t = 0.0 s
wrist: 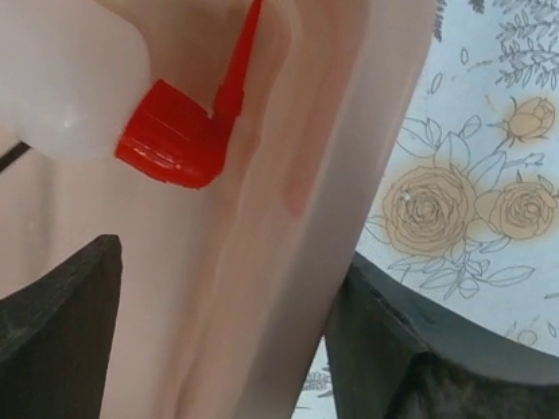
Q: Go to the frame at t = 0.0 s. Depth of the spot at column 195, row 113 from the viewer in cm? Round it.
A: 22 centimeters
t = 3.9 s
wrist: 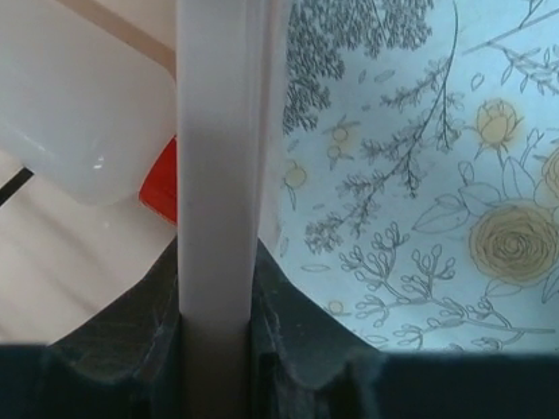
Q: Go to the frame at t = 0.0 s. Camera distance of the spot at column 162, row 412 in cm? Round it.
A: 29 centimeters
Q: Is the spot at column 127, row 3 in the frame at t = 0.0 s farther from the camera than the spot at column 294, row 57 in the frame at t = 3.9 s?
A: No
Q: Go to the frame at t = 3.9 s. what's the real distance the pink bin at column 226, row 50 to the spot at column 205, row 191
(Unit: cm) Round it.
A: 2 centimeters
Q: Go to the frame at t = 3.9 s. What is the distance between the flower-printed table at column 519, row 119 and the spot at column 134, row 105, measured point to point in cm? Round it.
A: 16 centimeters
